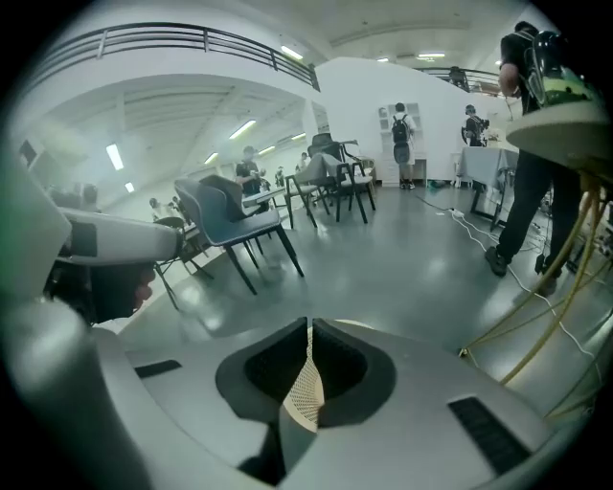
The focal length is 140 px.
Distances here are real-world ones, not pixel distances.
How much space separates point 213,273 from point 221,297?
48.9 cm

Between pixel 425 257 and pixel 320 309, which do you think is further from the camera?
pixel 425 257

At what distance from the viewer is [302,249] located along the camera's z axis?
137.0 centimetres

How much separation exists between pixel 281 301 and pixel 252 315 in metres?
0.196

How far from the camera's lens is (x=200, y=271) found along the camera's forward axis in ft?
4.776

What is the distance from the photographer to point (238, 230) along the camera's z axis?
0.819m

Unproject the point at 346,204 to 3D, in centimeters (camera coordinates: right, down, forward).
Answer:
(63.8, -72.8, 236.5)

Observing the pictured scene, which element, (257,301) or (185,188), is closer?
(185,188)

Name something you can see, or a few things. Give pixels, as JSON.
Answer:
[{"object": "blue chair", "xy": [229, 220]}]

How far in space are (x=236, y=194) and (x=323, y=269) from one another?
0.918 metres

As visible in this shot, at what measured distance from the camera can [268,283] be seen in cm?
103.2

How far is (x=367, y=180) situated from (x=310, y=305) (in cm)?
139.2

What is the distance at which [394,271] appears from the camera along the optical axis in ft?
2.802

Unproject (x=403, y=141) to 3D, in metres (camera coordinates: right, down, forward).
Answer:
(1.806, -2.019, 2.093)

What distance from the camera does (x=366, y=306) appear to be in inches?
27.46

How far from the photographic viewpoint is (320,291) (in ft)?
2.841

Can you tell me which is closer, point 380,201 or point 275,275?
point 275,275

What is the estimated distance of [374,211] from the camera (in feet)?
5.923
